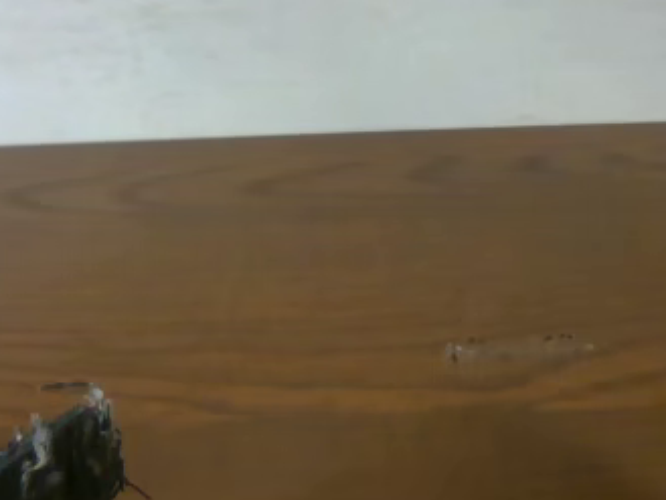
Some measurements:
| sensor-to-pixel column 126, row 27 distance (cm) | 59.2 |
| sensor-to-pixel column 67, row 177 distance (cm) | 59.1 |
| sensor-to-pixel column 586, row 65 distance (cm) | 56.2 |
